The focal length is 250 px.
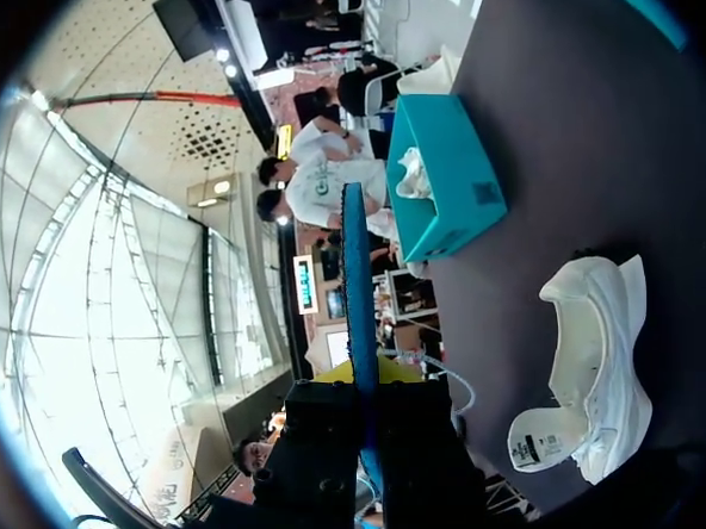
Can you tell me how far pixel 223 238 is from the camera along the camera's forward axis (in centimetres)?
637.2

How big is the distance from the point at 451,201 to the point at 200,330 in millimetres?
6599

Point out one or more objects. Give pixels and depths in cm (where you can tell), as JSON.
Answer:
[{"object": "insole", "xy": [355, 271], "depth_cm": 8.7}, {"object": "shoe", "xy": [584, 375]}]

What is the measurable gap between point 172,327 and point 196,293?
126.8 centimetres

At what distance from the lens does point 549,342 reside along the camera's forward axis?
0.295 meters

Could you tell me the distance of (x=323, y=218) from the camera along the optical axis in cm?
145.3

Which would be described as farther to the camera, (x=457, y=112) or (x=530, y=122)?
(x=457, y=112)

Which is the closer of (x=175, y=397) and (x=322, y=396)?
(x=322, y=396)

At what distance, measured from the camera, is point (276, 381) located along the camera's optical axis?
6552 mm

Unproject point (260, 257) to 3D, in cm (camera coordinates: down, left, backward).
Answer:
(-18.7, 265.1, -686.4)

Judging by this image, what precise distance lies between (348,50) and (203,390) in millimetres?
7929

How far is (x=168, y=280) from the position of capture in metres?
4.696

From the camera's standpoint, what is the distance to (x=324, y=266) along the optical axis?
7.914m

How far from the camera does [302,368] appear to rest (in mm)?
7632

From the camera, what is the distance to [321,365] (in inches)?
307.47

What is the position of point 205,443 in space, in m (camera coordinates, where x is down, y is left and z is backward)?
(3.571, 3.038, -3.421)

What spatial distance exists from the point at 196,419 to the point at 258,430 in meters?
1.744

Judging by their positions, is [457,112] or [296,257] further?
[296,257]
